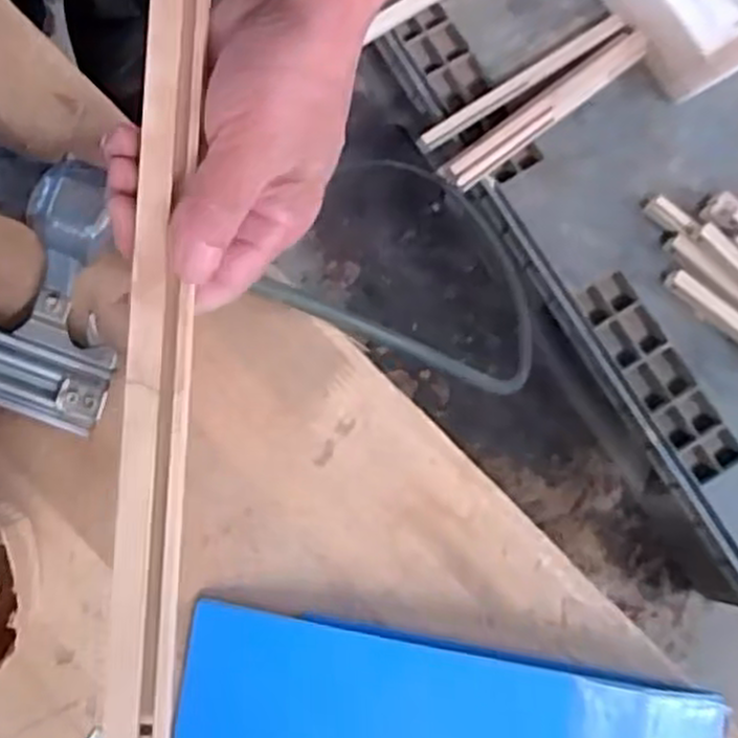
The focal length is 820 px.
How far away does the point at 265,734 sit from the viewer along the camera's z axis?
451mm

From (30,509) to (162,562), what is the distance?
162 millimetres

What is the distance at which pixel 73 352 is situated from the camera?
0.43 m

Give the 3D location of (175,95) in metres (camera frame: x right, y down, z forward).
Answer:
(-0.078, -0.110, 0.310)

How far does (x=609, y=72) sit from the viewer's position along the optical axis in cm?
124.1

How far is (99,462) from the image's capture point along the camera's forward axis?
0.45 meters

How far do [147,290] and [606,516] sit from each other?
3.842 feet

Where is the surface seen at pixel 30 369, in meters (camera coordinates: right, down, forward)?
(-0.186, 0.000, 0.417)

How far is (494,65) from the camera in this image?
1.27m

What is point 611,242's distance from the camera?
1.27m

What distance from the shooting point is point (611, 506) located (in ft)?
4.52

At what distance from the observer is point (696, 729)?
0.50 meters

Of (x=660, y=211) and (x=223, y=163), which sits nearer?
(x=223, y=163)

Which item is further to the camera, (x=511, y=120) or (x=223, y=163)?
(x=511, y=120)

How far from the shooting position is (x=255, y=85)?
29.0 centimetres

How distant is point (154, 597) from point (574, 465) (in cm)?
110.4

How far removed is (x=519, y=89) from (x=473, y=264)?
0.27 metres

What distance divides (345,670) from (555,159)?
973mm

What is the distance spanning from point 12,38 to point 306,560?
35.6 centimetres

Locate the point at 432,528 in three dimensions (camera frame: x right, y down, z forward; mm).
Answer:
(28, 88, 497)
